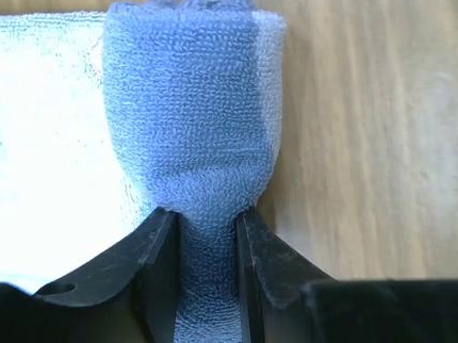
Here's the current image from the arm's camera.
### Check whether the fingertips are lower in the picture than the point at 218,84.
yes

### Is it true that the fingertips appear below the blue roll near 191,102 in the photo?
yes

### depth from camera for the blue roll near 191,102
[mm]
124

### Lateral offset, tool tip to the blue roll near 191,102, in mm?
4 to the left

